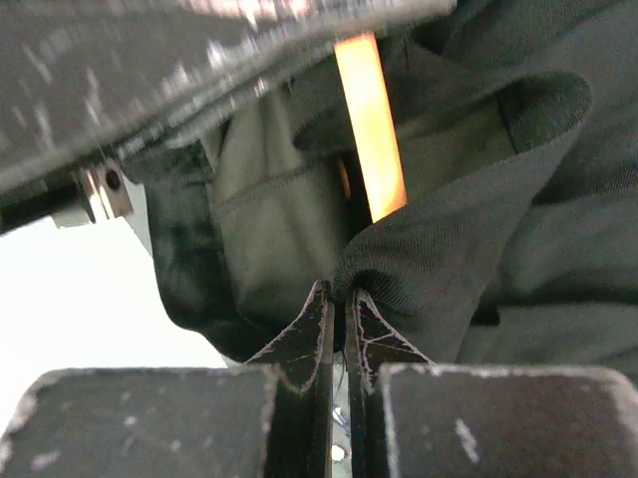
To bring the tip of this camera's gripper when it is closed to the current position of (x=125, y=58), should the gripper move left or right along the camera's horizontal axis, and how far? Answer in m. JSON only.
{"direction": "left", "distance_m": 0.033}

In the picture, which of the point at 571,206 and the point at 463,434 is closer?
the point at 463,434

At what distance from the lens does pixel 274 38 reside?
0.072 m

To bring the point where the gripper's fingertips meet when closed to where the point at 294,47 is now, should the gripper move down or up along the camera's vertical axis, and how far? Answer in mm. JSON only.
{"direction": "up", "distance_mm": 52}

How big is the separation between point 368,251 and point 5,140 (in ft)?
0.323

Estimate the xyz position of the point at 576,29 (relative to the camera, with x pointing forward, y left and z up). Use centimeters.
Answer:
(21.8, -13.6, 11.1)

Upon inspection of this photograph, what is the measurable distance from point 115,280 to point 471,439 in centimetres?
34.9

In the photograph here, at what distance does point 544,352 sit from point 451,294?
12.1 cm

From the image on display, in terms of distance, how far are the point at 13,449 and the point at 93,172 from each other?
0.295 ft

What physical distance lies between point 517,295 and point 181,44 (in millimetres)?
232

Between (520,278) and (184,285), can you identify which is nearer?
(520,278)

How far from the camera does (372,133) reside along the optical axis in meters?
0.131

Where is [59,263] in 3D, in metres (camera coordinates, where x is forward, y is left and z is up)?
(0.349, 0.203, -0.019)

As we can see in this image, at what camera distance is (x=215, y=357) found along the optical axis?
0.324 metres

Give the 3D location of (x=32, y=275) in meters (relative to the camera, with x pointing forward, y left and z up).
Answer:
(0.358, 0.229, -0.029)

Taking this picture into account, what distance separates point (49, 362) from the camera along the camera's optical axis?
37.1 centimetres

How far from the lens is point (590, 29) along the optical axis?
216 mm

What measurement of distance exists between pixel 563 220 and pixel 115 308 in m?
0.321

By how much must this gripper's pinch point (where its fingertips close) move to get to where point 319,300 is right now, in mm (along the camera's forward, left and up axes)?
(-30, 8, 0)

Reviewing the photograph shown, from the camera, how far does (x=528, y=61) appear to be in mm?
227

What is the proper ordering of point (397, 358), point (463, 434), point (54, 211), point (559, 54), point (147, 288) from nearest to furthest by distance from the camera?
point (463, 434)
point (397, 358)
point (54, 211)
point (559, 54)
point (147, 288)

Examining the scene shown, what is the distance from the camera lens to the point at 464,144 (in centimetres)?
16.9

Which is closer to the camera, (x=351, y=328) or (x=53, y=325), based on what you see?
(x=351, y=328)

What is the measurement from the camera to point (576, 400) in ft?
0.104

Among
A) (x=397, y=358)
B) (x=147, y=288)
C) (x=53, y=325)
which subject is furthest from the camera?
(x=53, y=325)

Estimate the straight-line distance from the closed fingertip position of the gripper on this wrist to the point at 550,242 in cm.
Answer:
15.2

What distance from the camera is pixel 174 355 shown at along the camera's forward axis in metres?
0.335
